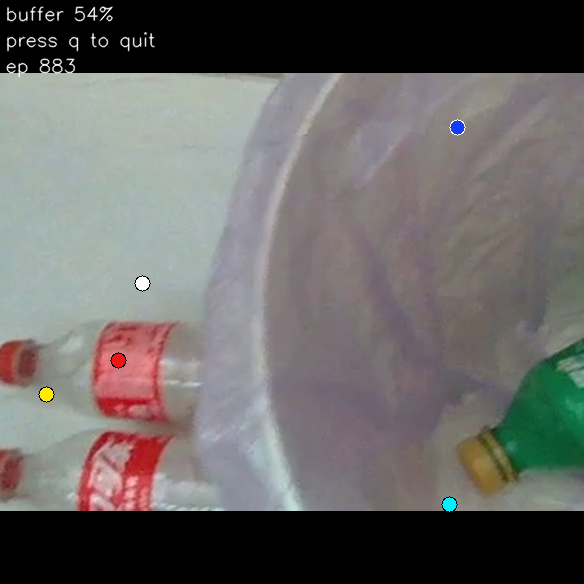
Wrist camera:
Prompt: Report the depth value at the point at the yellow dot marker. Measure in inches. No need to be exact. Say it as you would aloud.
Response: twenty-one inches

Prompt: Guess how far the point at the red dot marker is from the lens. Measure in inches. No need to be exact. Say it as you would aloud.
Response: eighteen inches

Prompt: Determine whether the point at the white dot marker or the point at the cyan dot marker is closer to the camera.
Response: the point at the cyan dot marker

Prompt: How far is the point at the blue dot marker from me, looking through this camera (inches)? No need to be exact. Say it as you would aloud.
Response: eleven inches

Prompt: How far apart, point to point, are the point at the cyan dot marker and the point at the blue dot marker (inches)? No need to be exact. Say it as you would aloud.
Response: ten inches

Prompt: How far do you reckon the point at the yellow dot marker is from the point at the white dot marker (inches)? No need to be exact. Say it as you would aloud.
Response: four inches

